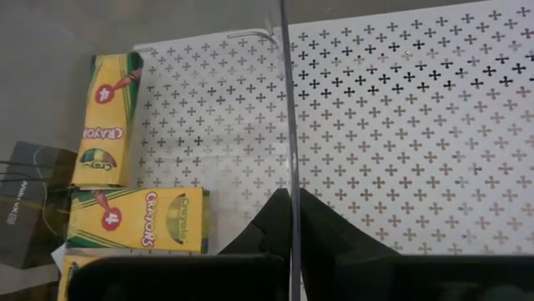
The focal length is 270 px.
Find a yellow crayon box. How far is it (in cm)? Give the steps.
Pixel: (101, 170)
Opposite edges: (85, 117), (131, 122)
Span in pixels = √((131 − 85)² + (122 − 117)²) = 46 px
Actual span ≈ 3.3 cm
Distance = focal length × actual span ÷ span in pixels = 270 × 3.3 ÷ 46 = 19.4 cm
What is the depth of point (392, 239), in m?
0.167
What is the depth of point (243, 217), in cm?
18.7
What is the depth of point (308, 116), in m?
0.197
